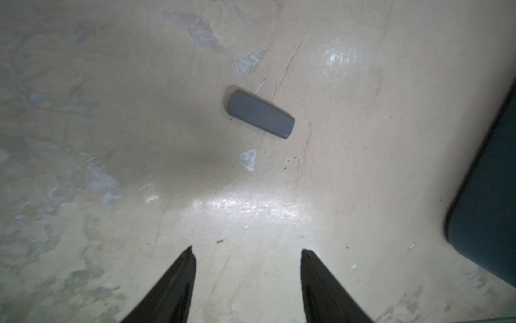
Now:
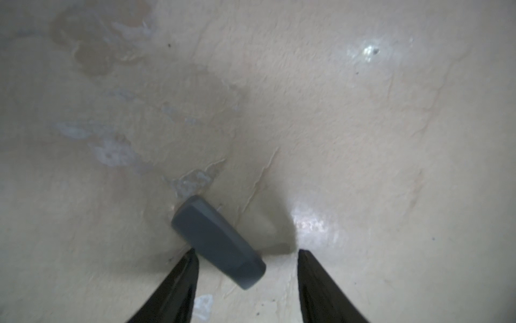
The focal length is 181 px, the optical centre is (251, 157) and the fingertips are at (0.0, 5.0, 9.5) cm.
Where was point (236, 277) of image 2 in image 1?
[273, 135]
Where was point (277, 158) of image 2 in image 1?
[298, 50]
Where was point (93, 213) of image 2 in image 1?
[184, 78]
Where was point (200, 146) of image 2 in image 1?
[254, 36]
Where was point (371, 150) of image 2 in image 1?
[352, 50]
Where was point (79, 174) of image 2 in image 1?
[178, 48]
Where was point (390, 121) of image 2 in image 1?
[362, 32]
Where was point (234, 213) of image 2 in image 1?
[272, 87]
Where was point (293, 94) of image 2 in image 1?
[308, 8]
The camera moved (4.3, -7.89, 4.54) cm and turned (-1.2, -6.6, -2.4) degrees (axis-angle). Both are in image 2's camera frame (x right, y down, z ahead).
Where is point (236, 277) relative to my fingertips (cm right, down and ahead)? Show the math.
Match in image 1: (273, 135)
Lens distortion: small
Without the rotation = (273, 135) rotated by (1.2, 6.6, 2.4) degrees = (296, 132)
Shift in y = 132 - 277 = -145 px
Pixels from centre = 132 - 157 = -25 px
Depth = (focal length * move down - pixels from centre * move ahead) / shift = (181 * (-7.89) - (-25) * 4.54) / (-145) = (-1428.09 - (-113.5)) / (-145) = -1314.59 / (-145) = 9.1 cm
Right of the camera ~ -0.8 cm
Down from the camera ~ 5.6 cm
Offset = (right, down, depth) - fingertips = (-0.8, 5.6, 9.1) - (0.0, 5.0, 9.5) = (-0.8, 0.6, -0.4) cm
Is that point where the fingertips would close? yes
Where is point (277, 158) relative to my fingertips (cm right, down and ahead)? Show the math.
Match in image 1: (298, 50)
Lens distortion: small, but non-square pixels can throw off triangulation
Depth ~ 8.7 cm
Right of the camera = (x - centre x) * depth / focal length = (277 - 251) * 8.7 / 181 = 1.2 cm
Down from the camera = (y - centre y) * depth / focal length = (158 - 157) * 8.7 / 181 = 0.0 cm
Offset = (right, down, depth) - fingertips = (1.2, 0.0, 8.7) - (0.0, 5.0, 9.5) = (1.2, -5.0, -0.8) cm
Is that point where the fingertips would close? no
